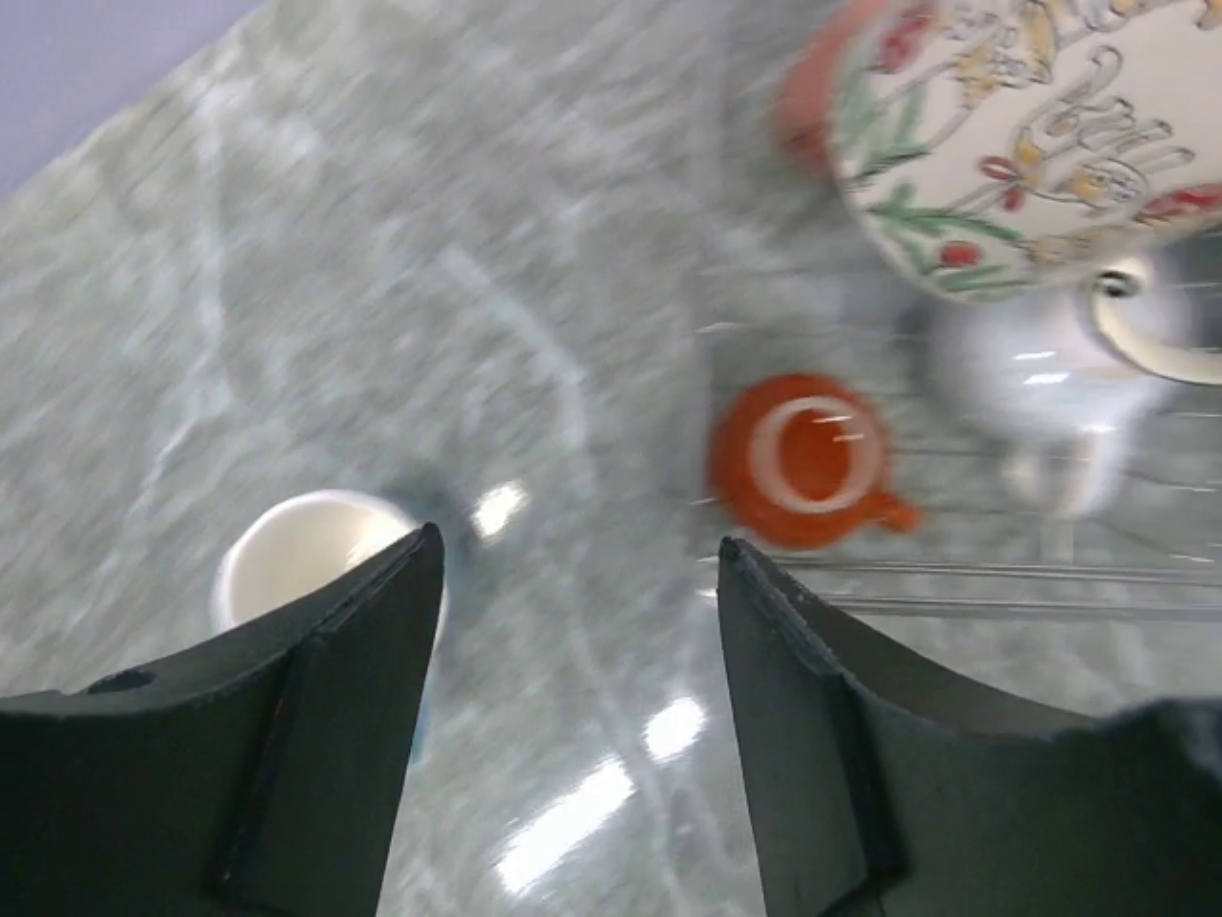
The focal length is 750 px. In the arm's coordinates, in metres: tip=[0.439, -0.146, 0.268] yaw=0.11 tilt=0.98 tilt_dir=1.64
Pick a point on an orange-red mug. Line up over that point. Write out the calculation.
Orange-red mug: pixel (802, 455)
Where the gripper would land: (570, 544)
Gap right in the picture ≈ 0.099 m
Gap up in the picture ≈ 0.039 m
Picture right, in the arm's axes = (cos(yaw), sin(yaw)) = (cos(0.11), sin(0.11)) = (0.994, 0.110)
Picture up, in the arm's axes = (-sin(yaw), cos(yaw)) = (-0.110, 0.994)
Move = gap right * picture right + gap up * picture up = 0.099 * (0.994, 0.110) + 0.039 * (-0.110, 0.994) = (0.094, 0.050) m
Goal = tip + move = (0.439, -0.146) + (0.094, 0.050) = (0.533, -0.096) m
Distance to move = sqrt(0.094^2 + 0.050^2) = 0.106 m
Lined up to begin with (within 0.02 m)? 0.106 >= 0.02, so no
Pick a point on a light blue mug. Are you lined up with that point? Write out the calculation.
Light blue mug: pixel (306, 553)
Where the gripper would land: (570, 544)
Gap right in the picture ≈ -0.106 m
Gap up in the picture ≈ -0.004 m
Picture right, in the arm's axes = (cos(yaw), sin(yaw)) = (cos(0.11), sin(0.11)) = (0.994, 0.110)
Picture up, in the arm's axes = (-sin(yaw), cos(yaw)) = (-0.110, 0.994)
Move = gap right * picture right + gap up * picture up = -0.106 * (0.994, 0.110) + (-0.004) * (-0.110, 0.994) = (-0.105, -0.016) m
Goal = tip + move = (0.439, -0.146) + (-0.105, -0.016) = (0.334, -0.162) m
Distance to move = sqrt((-0.105)^2 + (-0.016)^2) = 0.106 m
Lined up (within 0.02 m)? 0.106 >= 0.02, so no
